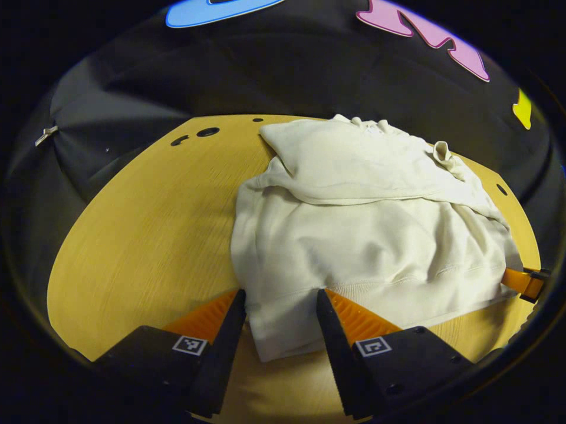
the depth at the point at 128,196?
23.6 cm
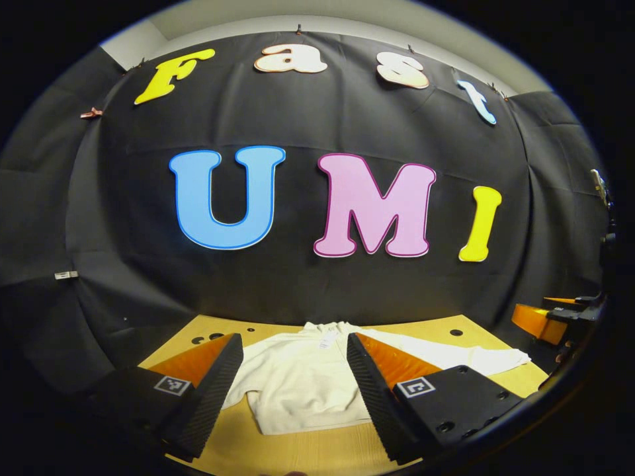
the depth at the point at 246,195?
54.4 cm
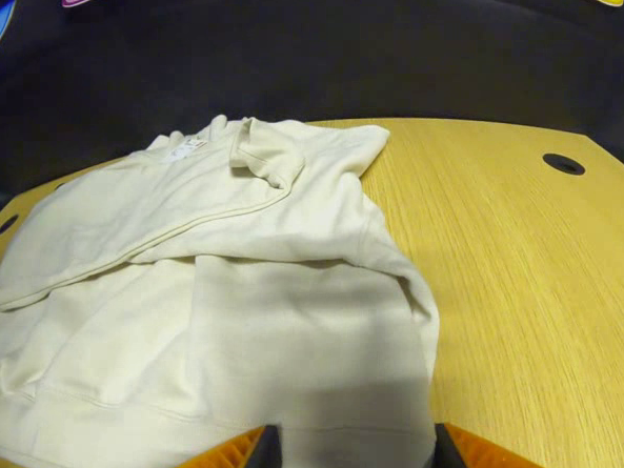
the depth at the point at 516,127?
42.8 cm
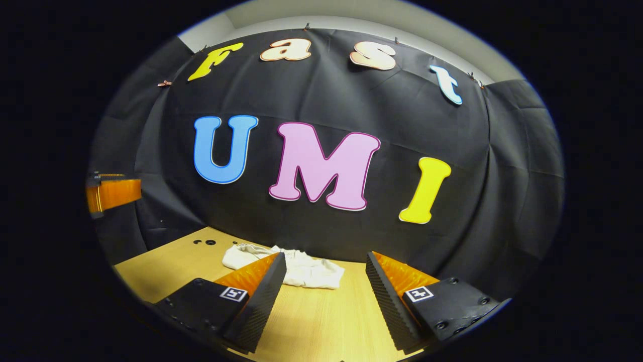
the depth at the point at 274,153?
54.0 cm
